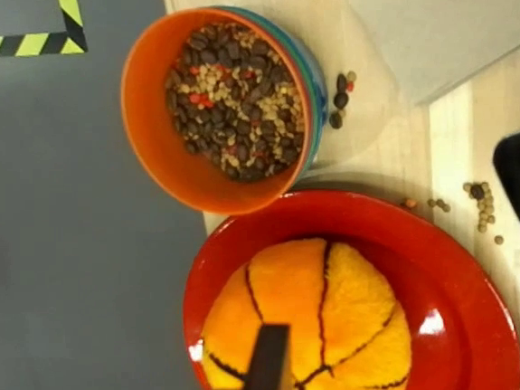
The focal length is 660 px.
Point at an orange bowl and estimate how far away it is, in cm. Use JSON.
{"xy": [182, 170], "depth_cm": 42.7}
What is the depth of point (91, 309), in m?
1.871
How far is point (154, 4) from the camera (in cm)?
144.7
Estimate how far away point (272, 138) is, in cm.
41.7
